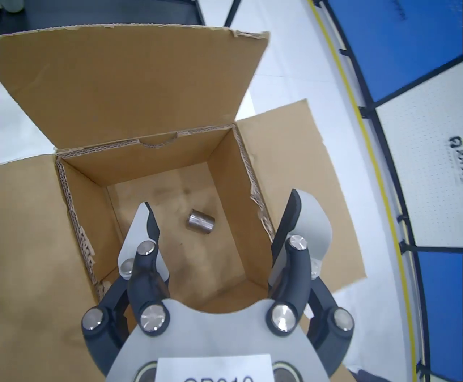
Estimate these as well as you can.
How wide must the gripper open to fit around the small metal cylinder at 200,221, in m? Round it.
roughly 0.04 m
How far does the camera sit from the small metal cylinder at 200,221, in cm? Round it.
roughly 36 cm
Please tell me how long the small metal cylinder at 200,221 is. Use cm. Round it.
roughly 6 cm
